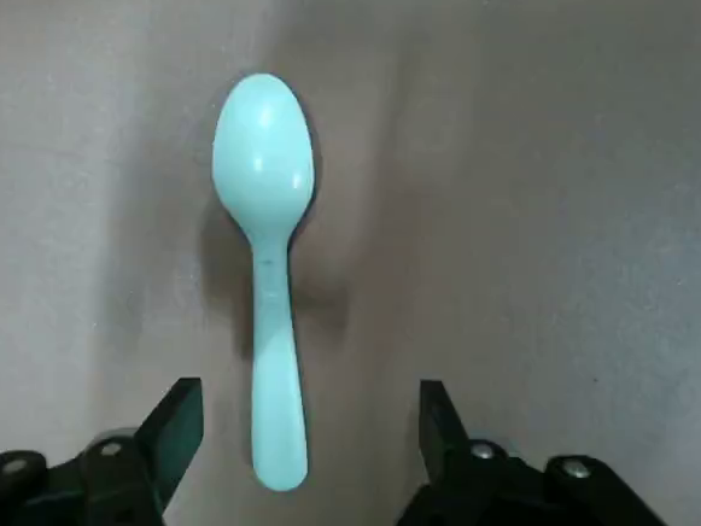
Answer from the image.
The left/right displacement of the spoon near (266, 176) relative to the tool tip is 1.5 cm to the left.
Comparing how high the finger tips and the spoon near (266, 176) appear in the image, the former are lower.
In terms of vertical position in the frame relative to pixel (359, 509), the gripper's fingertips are further up.
